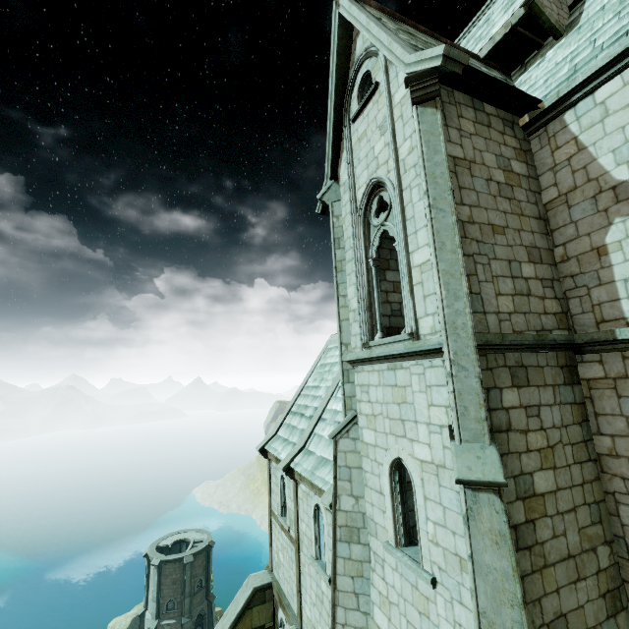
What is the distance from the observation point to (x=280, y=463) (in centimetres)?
1282

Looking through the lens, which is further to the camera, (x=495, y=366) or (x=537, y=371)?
(x=537, y=371)

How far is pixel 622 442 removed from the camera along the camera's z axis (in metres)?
5.78

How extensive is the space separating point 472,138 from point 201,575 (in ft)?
152

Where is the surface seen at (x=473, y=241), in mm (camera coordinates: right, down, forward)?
(2995, -1381, 5934)

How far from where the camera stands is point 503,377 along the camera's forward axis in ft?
18.2

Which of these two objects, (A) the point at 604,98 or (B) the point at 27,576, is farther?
(B) the point at 27,576

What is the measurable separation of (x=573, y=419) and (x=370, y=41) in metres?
10.2

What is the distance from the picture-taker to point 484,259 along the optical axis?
5953mm

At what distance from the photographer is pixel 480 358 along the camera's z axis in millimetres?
5402

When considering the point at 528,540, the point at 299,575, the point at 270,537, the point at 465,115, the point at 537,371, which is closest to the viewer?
the point at 528,540

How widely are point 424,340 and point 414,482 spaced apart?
292 centimetres

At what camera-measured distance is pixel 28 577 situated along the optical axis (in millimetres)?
65062

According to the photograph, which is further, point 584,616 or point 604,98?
point 604,98

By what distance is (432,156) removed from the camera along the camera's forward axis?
6.04 m

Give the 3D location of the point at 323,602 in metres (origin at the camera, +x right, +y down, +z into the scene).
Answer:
(0.30, 9.31, 10.15)

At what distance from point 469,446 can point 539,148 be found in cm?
697

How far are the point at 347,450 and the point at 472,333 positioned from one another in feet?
15.8

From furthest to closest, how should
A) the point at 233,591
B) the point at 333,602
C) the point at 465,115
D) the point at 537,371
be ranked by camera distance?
the point at 233,591 → the point at 333,602 → the point at 465,115 → the point at 537,371

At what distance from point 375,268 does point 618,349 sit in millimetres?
5025

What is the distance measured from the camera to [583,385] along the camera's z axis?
20.9 ft

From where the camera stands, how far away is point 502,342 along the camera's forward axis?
17.9ft

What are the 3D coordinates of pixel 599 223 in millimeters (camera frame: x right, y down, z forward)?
(5633, -1800, 6227)
